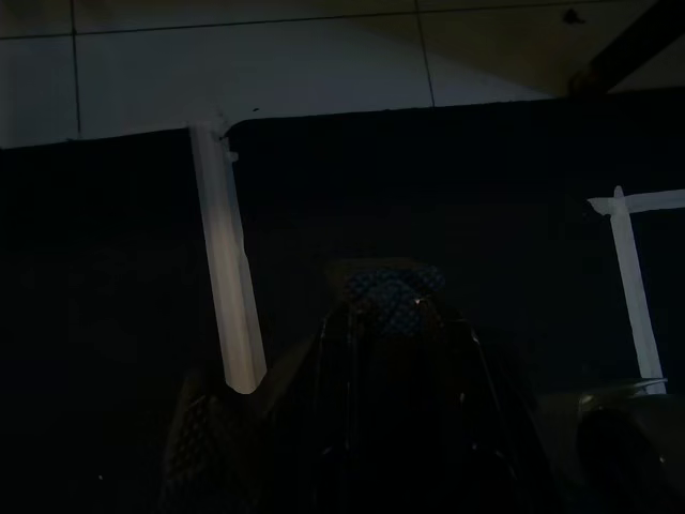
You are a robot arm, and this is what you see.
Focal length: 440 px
depth of pixel (81, 46)
Report lengths in inches. Say it as you would aloud. Twenty-eight inches
Now determine: pixel (313, 364) or pixel (307, 33), which is farther from the camera? Pixel (307, 33)
Estimate how far from the lens pixel (584, 179) is. Report lengths in inches. Say it as you would aloud. Thirty inches
How far away does pixel (554, 335) sit from the point where this was shot? Report lengths in inches. Say it as you would aloud. Twenty-nine inches
Give me the range from the camera to pixel (282, 106). Report lengths in inches. Say it as you would aloud. Twenty-nine inches
